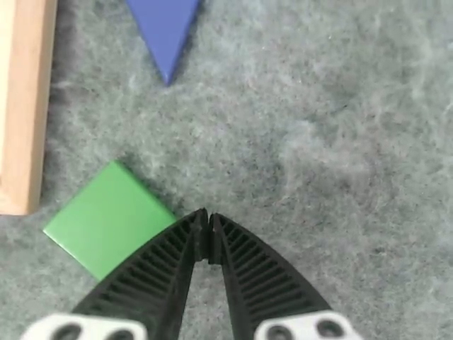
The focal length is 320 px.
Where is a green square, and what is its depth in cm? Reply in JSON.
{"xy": [107, 220], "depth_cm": 11.4}
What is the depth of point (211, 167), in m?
0.129
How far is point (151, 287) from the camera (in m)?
0.086
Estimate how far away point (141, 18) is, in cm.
11.5
